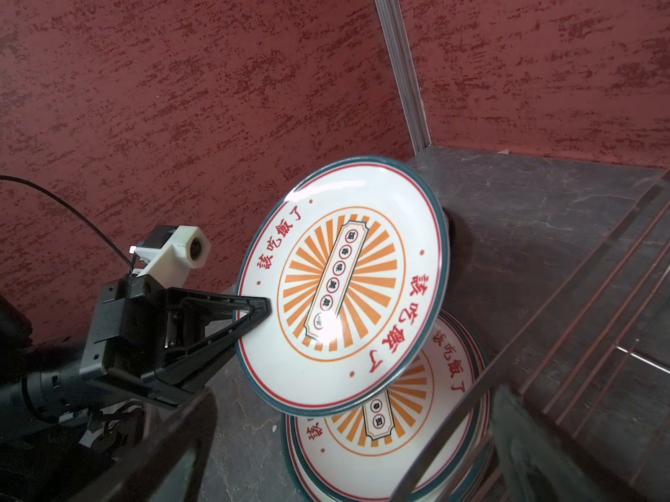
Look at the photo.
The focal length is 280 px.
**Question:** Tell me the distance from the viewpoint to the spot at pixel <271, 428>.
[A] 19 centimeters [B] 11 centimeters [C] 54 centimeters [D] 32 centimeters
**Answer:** D

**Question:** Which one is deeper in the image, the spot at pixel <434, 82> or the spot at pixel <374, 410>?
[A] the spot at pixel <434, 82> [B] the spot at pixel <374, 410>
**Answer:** A

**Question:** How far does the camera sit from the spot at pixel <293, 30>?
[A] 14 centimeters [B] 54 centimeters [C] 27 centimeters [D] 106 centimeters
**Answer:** B

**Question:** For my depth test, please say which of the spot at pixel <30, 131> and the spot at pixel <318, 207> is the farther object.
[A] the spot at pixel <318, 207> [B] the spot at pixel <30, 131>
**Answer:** B

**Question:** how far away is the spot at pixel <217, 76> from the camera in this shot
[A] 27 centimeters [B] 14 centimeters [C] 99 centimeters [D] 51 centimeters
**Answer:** D

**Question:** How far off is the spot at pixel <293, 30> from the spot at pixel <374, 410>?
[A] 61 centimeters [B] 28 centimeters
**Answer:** A

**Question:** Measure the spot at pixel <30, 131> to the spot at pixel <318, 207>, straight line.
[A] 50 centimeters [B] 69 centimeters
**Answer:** A

